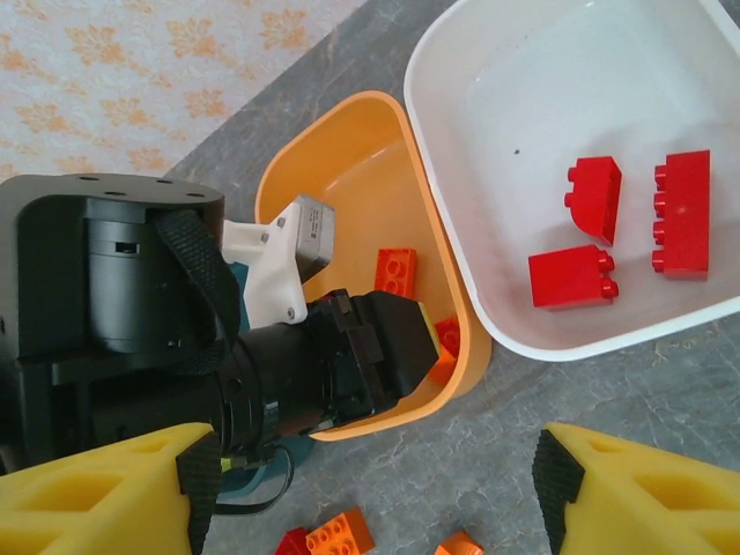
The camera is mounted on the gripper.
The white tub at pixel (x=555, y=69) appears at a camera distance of 0.317 m.
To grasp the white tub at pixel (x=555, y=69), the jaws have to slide right.
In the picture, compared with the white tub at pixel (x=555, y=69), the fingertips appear lower.
